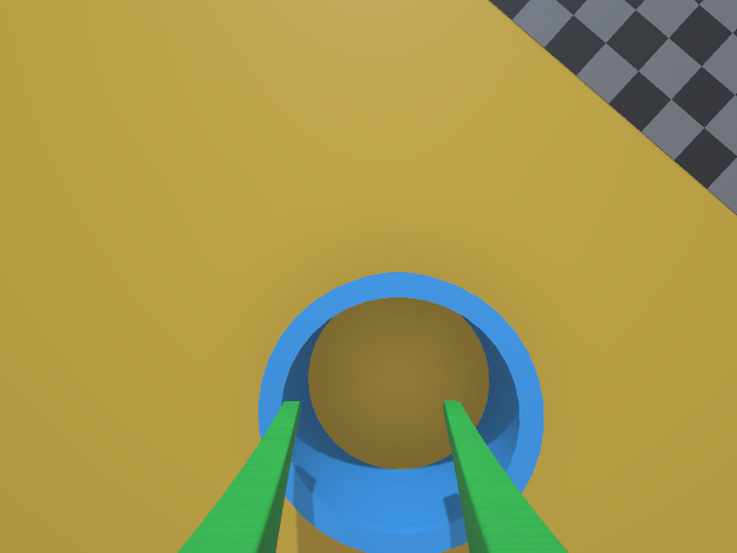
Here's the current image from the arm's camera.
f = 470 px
Tell me how far into the scene the spot at pixel [299, 138] sits, measured from the camera. [mm]
Answer:
around 199 mm
Tell me how far into the scene the spot at pixel [491, 70] sits, measured from the camera. [mm]
Answer:
around 194 mm
Tell me how far into the scene the spot at pixel [694, 203] sits, measured from the camera. [mm]
Answer:
around 190 mm
Tell me how far into the scene the spot at pixel [210, 56] sits, measured from the camera. [mm]
Answer:
around 200 mm
Tell me how far into the scene the spot at pixel [726, 84] sits, measured from the camera. [mm]
Answer:
around 189 mm
Tell me how far into the scene the spot at pixel [627, 443] sits, measured from the camera. [mm]
Answer:
around 194 mm
How far away from the viewer does the spot at pixel [578, 537] sit in mm?
Answer:
around 196 mm
What's the straight distance from the spot at pixel [299, 138] over to the spot at pixel [627, 443] in mm?
Answer:
around 185 mm
